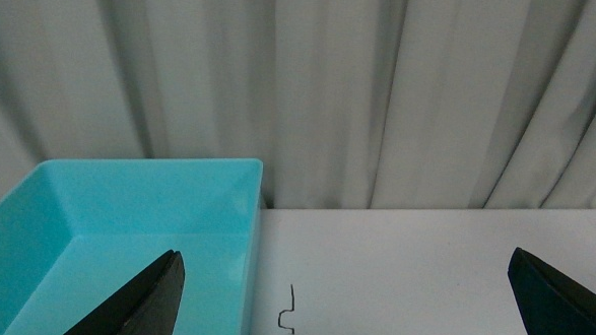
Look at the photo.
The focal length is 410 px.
The forward distance from the fingertips along the approach axis to the turquoise bin at (x=102, y=213) is 30.5 cm.
To line the gripper up with the turquoise bin at (x=102, y=213), it needs to move 24.4 cm left.
